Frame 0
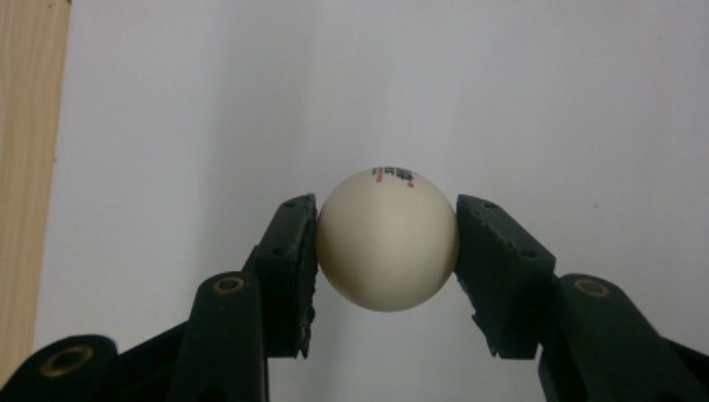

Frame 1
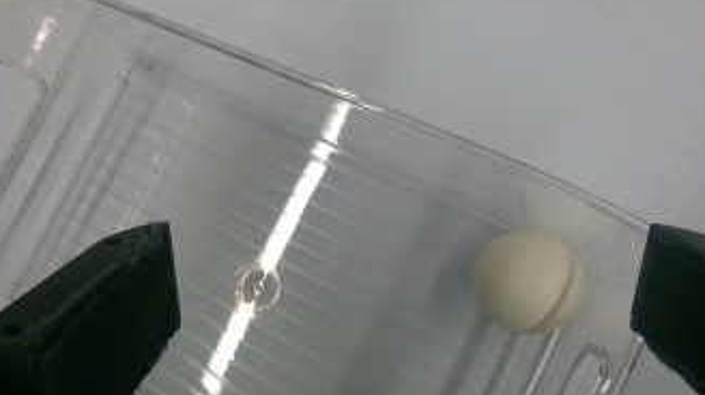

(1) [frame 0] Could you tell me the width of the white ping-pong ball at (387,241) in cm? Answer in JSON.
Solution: {"value_cm": 3.3}
